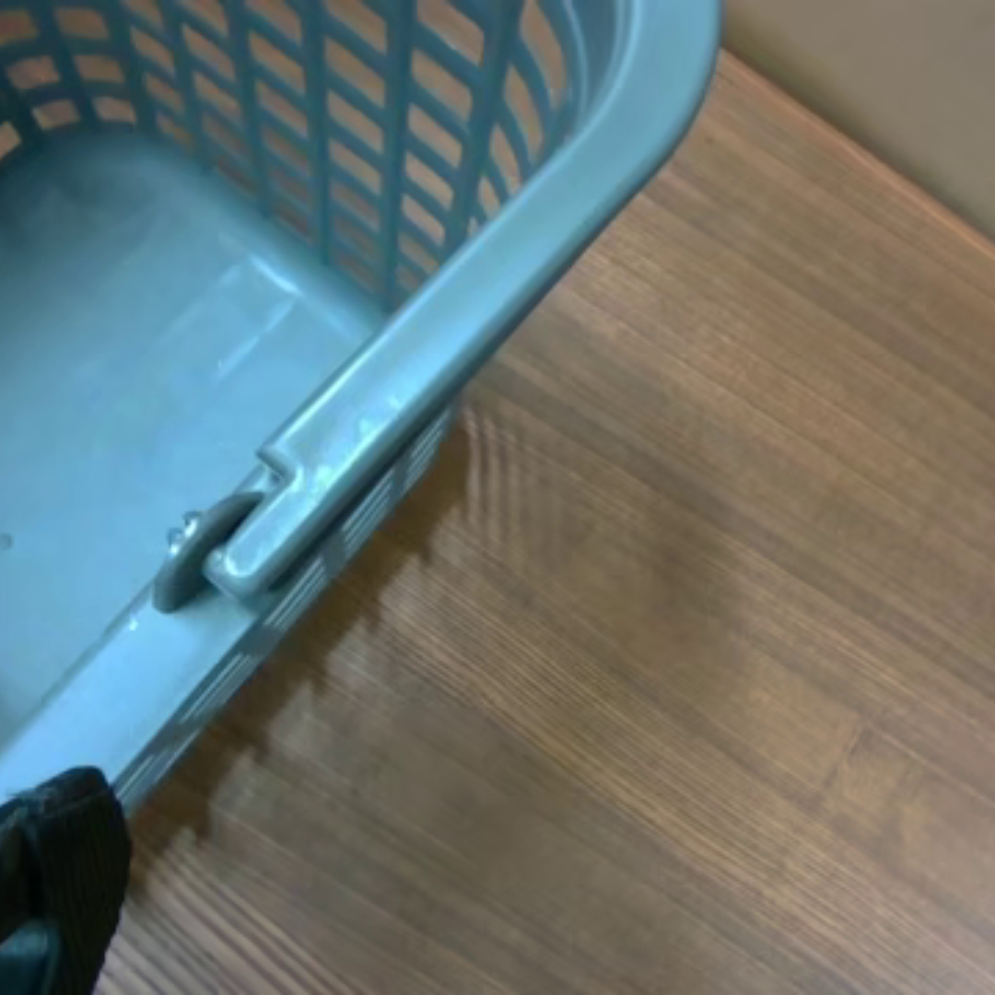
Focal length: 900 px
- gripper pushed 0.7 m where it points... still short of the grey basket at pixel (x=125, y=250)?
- no
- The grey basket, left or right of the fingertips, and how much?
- left 0.20 m
